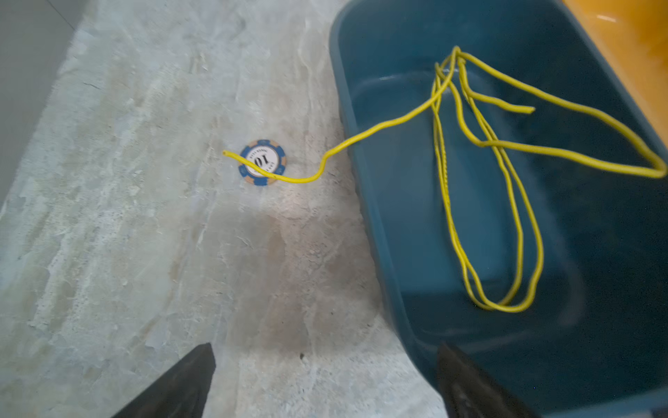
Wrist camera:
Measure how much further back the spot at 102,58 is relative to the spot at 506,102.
It's 3.5 centimetres deeper.
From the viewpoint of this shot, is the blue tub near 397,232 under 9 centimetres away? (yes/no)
No
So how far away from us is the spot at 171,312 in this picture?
The camera is 16.4 centimetres from the spot at 171,312.
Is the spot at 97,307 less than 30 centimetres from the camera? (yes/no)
Yes
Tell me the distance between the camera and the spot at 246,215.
Depth: 18.4 centimetres.
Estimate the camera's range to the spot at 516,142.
I'd estimate 19.1 centimetres.
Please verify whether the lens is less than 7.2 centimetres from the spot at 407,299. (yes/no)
No
